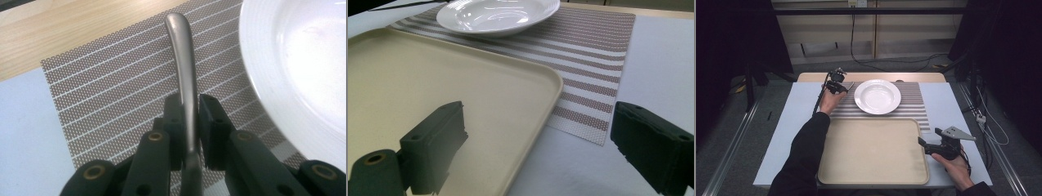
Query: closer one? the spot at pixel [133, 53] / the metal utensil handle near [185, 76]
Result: The metal utensil handle near [185, 76].
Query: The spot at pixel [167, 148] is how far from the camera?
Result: 6.5 centimetres.
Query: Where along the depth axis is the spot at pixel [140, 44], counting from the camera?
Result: 15.6 centimetres.
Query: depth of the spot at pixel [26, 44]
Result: 17.3 centimetres.
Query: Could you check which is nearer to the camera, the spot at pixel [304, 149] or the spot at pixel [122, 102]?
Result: The spot at pixel [304, 149].
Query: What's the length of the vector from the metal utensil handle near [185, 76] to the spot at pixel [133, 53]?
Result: 7.4 centimetres.
